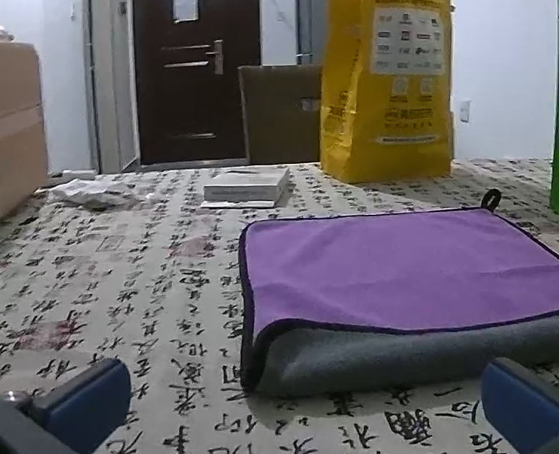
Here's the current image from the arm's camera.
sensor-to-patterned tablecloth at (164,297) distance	0.424m
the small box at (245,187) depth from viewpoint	0.692m
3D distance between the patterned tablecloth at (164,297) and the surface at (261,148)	1.091m
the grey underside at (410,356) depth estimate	0.296m
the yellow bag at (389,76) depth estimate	0.727m
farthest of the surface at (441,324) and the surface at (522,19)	the surface at (522,19)
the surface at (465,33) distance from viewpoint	2.053m
